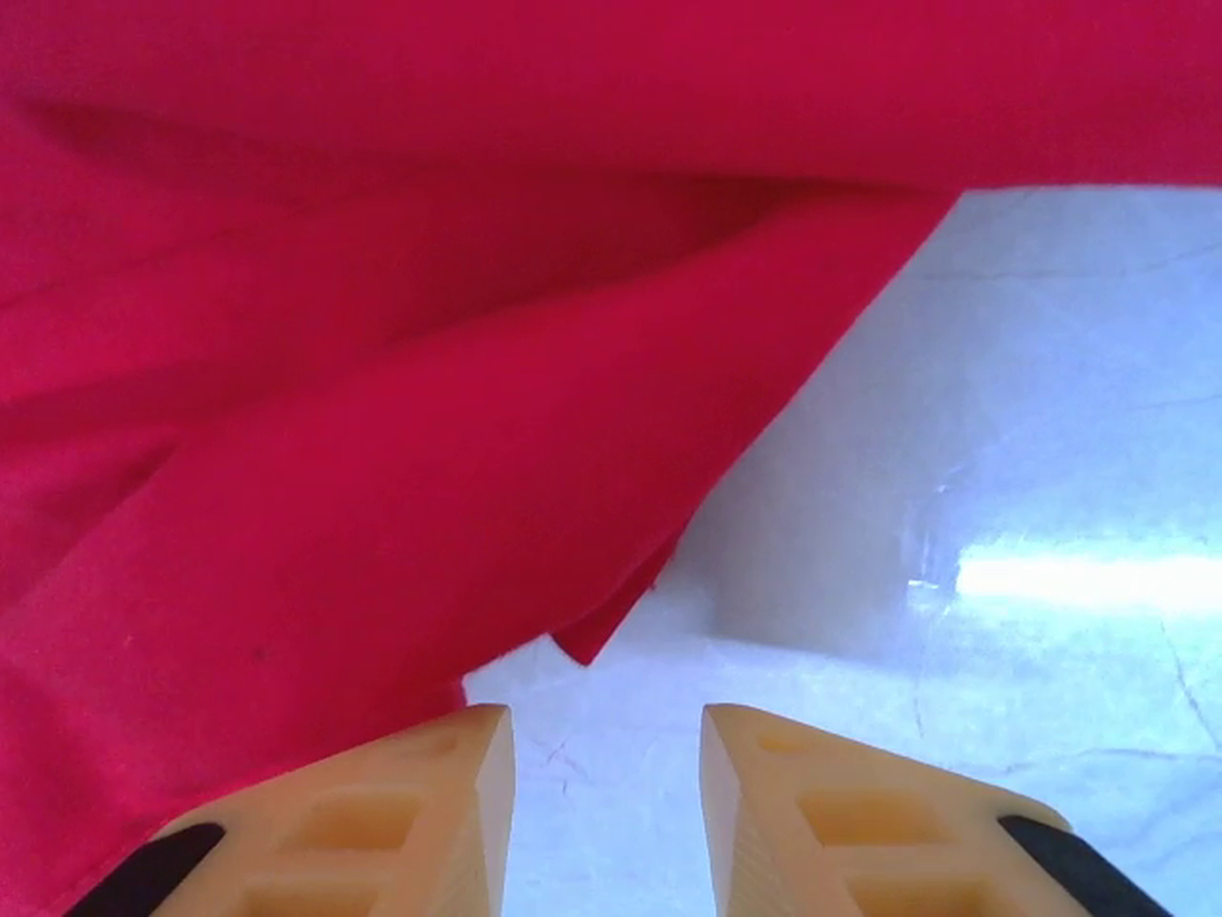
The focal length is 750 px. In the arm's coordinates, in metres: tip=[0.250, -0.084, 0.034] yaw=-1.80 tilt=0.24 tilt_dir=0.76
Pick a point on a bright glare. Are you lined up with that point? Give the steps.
Bright glare: at (1177, 581)
Spot straight below the gripper: (632, 655)
Gap right in the image ≈ 0.067 m
Gap up in the image ≈ 0.019 m
Image right, in the arm's axes = (cos(yaw), sin(yaw)) = (cos(-1.80), sin(-1.80)) = (-0.227, -0.974)
Image up, in the arm's axes = (-sin(yaw), cos(yaw)) = (0.974, -0.227)
Move = gap right × image right + gap up × image up = 0.067 × (-0.227, -0.974) + 0.019 × (0.974, -0.227) = (0.003, -0.070) m
New position = tip + move = (0.250, -0.084) + (0.003, -0.070) = (0.253, -0.154) m
Length of the move = √(0.003² + (-0.070)²) = 0.070 m
Lined up (within 0.02 m)? 0.070 ≥ 0.02, so no
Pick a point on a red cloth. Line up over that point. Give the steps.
Red cloth: at (396, 335)
Spot straight below the gripper: (632, 655)
Gap right in the image ≈ -0.031 m
Gap up in the image ≈ 0.047 m
Image right, in the arm's axes = (cos(yaw), sin(yaw)) = (cos(-1.80), sin(-1.80)) = (-0.227, -0.974)
Image up, in the arm's axes = (-sin(yaw), cos(yaw)) = (0.974, -0.227)
Move = gap right × image right + gap up × image up = -0.031 × (-0.227, -0.974) + 0.047 × (0.974, -0.227) = (0.053, 0.020) m
New position = tip + move = (0.250, -0.084) + (0.053, 0.020) = (0.303, -0.064) m
Length of the move = √(0.053² + 0.020²) = 0.057 m
Lined up already (within 0.02 m)? 0.057 ≥ 0.02, so no
